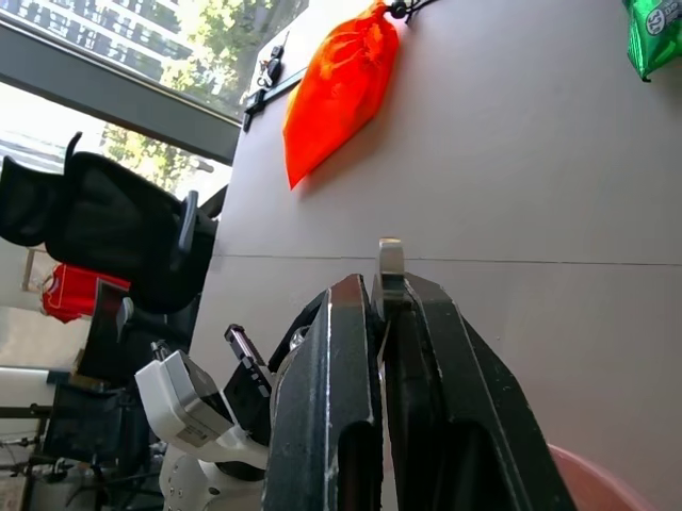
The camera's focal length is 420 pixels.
Q1. Less than 0.32 m from the camera: is that where the point at (x=589, y=485) is? Return a boolean.
A1. true

Q2. Distance of the point at (x=571, y=193) from camera < 0.2 m? Return a boolean.
A2. false

Q3. Tell me the distance from the viewpoint to the point at (x=44, y=32). In m, please. Number only.
A3. 0.912

Q4. I need to know which is nearer the camera, the point at (x=628, y=272) or the point at (x=567, y=129).
A4. point at (x=628, y=272)

Q5. Depth estimate for the point at (x=490, y=151), please. In m, please. Number only.
A5. 0.301

